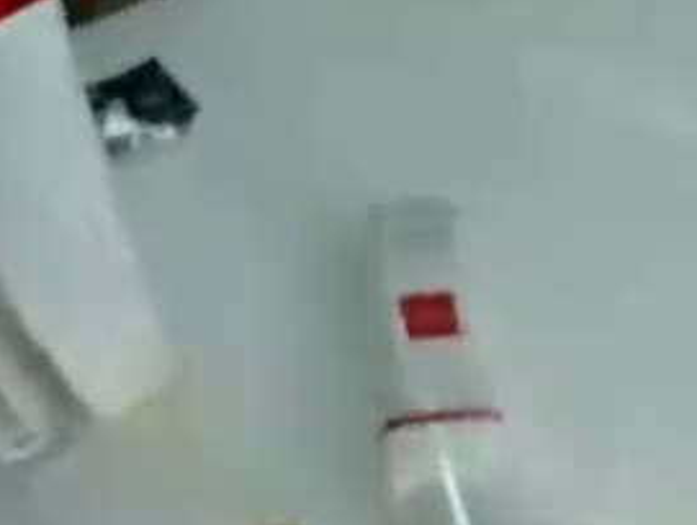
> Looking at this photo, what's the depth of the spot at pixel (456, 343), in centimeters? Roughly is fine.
13
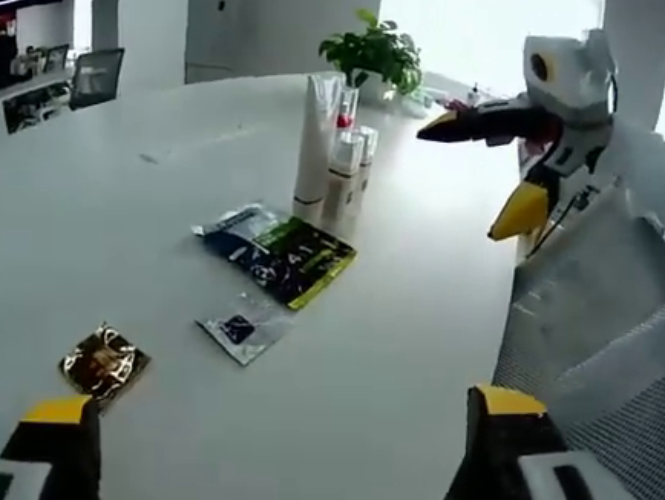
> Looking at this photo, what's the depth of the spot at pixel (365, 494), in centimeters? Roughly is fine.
17
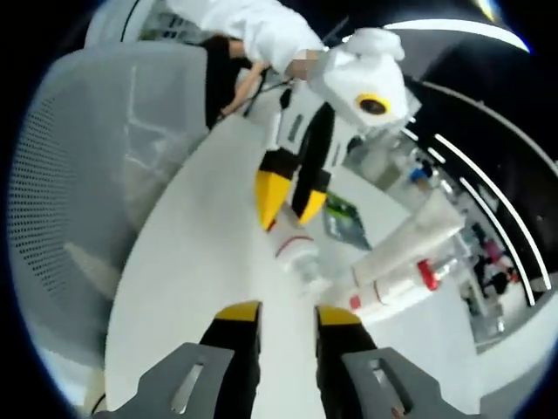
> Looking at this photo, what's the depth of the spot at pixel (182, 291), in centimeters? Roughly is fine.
14
